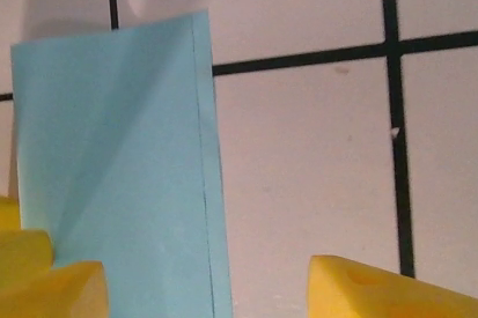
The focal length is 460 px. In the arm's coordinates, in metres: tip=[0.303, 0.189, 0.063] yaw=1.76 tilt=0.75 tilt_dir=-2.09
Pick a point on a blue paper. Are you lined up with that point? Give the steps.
Blue paper: pixel (118, 150)
Going straight down, the gripper lands at: (307, 227)
Gap right in the image: about -0.076 m
Gap up in the image: about 0.022 m
Image right, in the arm's axes = (cos(yaw), sin(yaw)) = (cos(1.76), sin(1.76)) = (-0.188, 0.982)
Image up, in the arm's axes = (-sin(yaw), cos(yaw)) = (-0.982, -0.188)
Move = gap right * image right + gap up * image up = -0.076 * (-0.188, 0.982) + 0.022 * (-0.982, -0.188) = (-0.007, -0.079) m
Target = tip + move = (0.303, 0.189) + (-0.007, -0.079) = (0.296, 0.110) m
Length of the move = sqrt((-0.007)^2 + (-0.079)^2) = 0.079 m
Lined up (within 0.02 m)? 0.079 >= 0.02, so no
